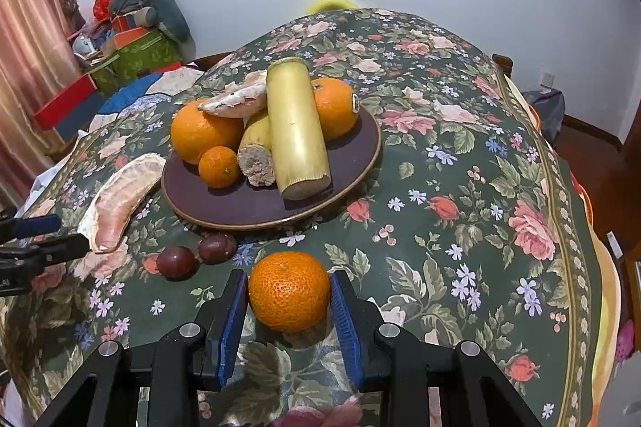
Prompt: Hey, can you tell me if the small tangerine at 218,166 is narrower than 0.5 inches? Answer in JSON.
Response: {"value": false}

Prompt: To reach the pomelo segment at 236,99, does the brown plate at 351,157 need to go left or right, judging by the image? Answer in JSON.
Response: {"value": "left"}

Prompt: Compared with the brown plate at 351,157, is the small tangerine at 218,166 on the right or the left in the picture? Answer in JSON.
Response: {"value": "left"}

